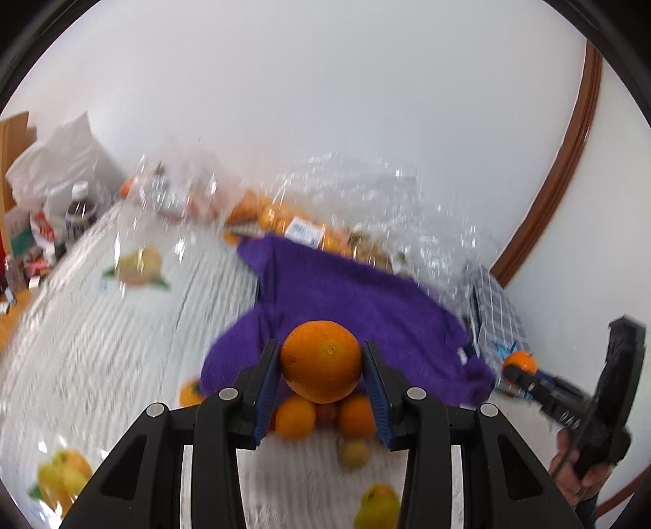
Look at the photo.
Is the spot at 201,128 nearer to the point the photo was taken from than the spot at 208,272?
no

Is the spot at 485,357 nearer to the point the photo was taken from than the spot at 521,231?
yes

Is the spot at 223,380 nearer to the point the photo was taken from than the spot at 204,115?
yes

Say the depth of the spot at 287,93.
0.350 m

